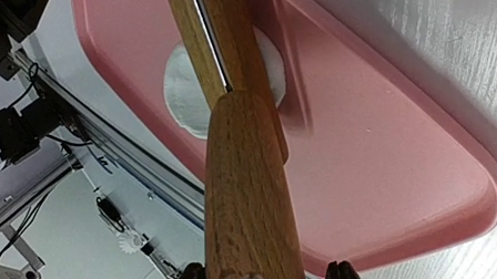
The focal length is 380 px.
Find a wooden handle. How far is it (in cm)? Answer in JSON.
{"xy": [250, 227], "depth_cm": 9.4}
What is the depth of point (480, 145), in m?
0.13
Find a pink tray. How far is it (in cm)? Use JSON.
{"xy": [393, 184], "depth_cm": 18.0}
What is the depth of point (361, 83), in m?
0.16
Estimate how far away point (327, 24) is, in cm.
14.4
